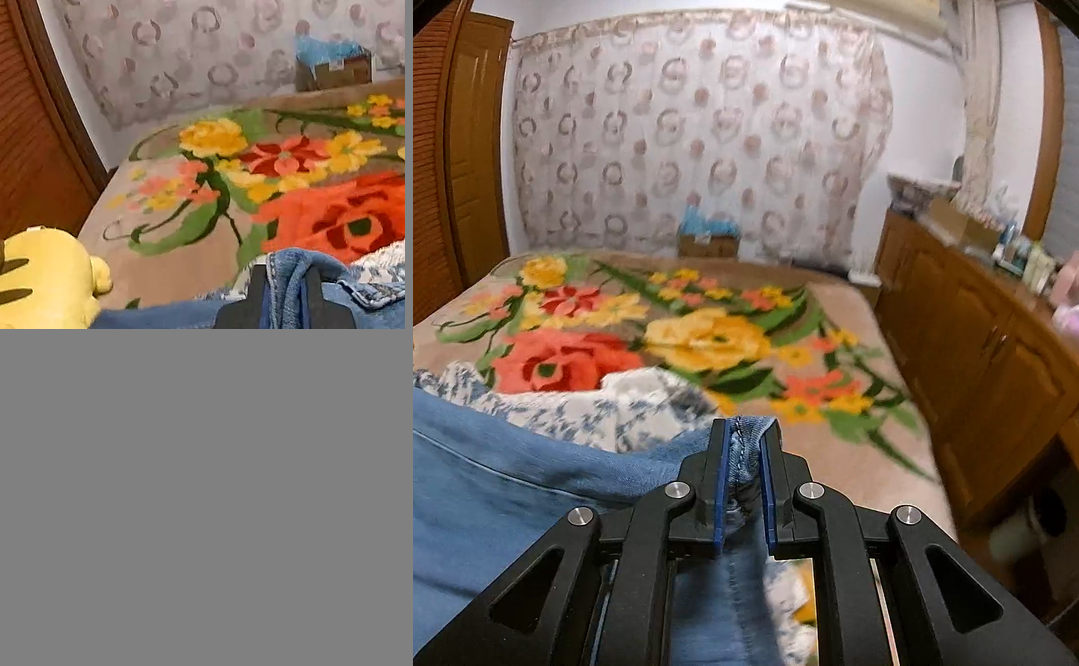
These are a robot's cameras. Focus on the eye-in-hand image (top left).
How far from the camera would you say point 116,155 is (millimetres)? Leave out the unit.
2156
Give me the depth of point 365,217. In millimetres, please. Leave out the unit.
600
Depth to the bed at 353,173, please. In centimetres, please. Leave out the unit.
72.4
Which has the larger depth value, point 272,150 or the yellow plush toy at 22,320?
point 272,150
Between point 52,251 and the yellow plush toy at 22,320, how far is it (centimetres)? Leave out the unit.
14.5
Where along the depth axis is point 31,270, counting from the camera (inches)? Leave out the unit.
19.5
